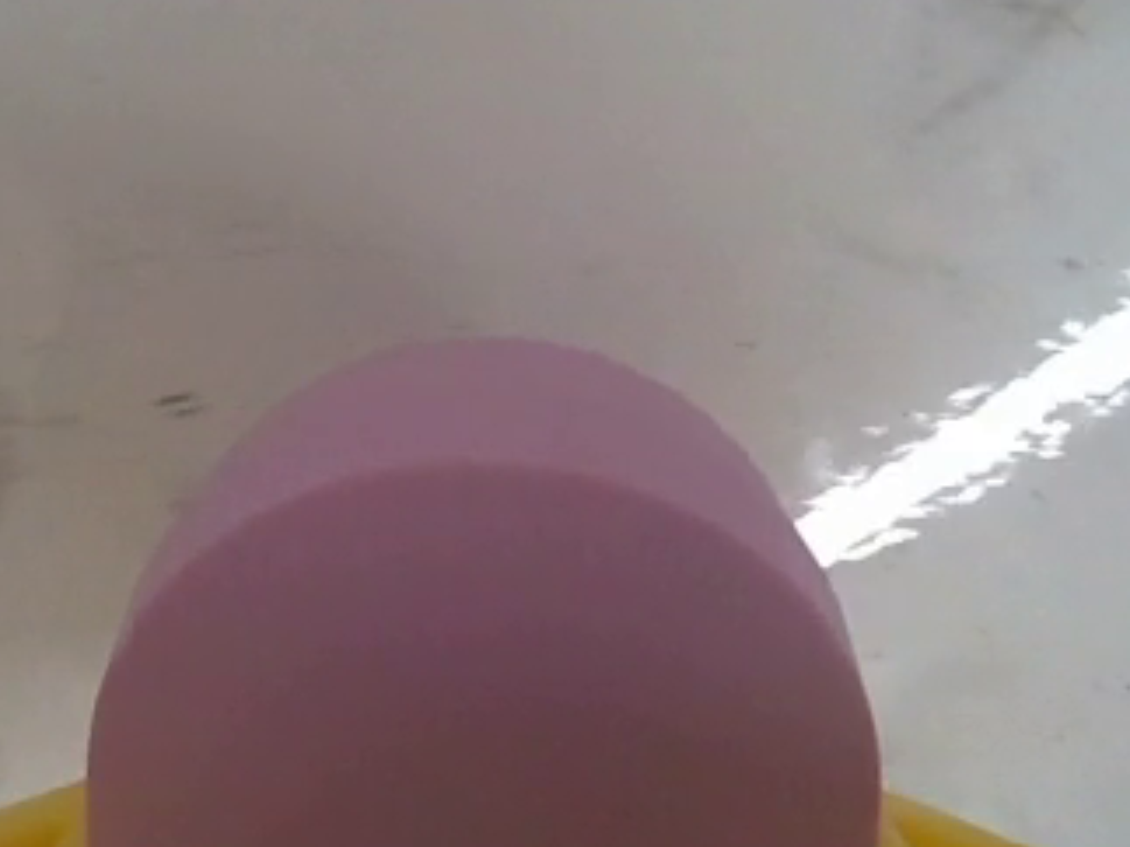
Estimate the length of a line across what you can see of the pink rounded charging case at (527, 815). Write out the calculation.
True size ≈ 3.9 cm
Endpoints: (89, 815), (876, 815)
Size in pixels = 876 - 89 = 787 px
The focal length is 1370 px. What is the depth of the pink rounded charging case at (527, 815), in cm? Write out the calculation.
Depth = focal length · true size / size in pixels = 1370 · 3.9 / 787 = 6.8 cm
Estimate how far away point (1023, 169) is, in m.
0.098
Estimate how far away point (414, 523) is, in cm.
6.1
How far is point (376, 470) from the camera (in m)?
0.061
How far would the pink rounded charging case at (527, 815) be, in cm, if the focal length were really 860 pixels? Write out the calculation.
Depth = focal length · true size / size in pixels = 860 · 3.9 / 787 = 4.3 cm
